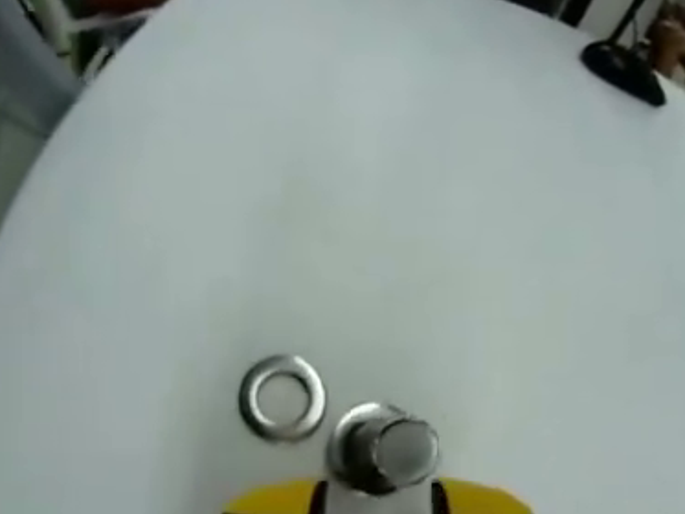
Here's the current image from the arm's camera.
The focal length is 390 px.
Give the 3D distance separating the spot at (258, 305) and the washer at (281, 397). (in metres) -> About 0.042 m
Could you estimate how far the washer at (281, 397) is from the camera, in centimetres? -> About 15.1 cm
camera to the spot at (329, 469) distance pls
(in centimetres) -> About 13.8 cm
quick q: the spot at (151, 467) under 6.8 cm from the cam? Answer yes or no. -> No
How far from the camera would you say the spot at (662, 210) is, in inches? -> About 8.7 in
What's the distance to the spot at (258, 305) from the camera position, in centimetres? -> About 16.9 cm
